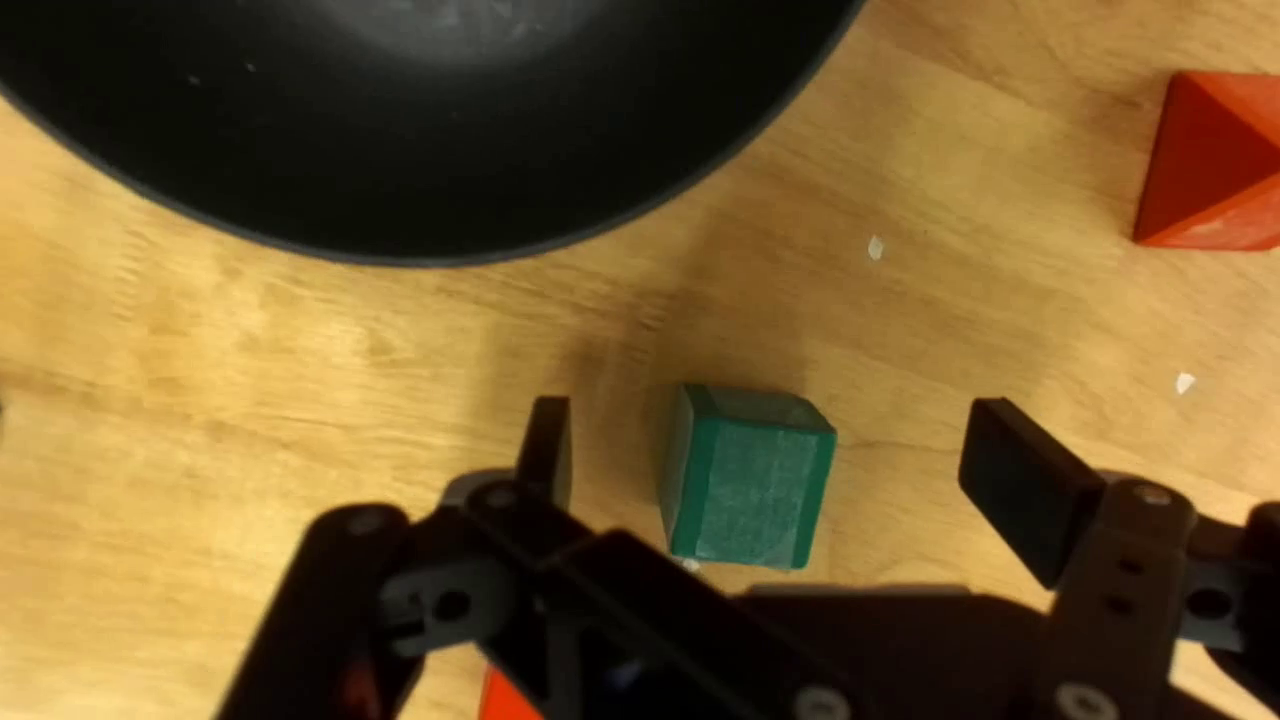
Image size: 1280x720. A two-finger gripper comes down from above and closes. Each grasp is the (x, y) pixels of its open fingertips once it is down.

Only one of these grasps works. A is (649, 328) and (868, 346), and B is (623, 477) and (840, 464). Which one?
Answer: B

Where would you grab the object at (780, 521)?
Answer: [[628, 447], [837, 472]]

